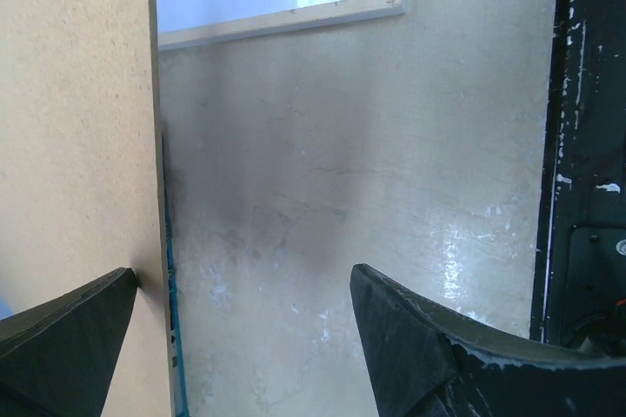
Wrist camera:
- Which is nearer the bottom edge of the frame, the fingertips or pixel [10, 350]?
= pixel [10, 350]
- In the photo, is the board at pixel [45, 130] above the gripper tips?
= yes
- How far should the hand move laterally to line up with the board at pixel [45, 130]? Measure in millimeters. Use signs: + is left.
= +84
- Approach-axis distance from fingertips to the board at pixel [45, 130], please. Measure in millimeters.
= 50
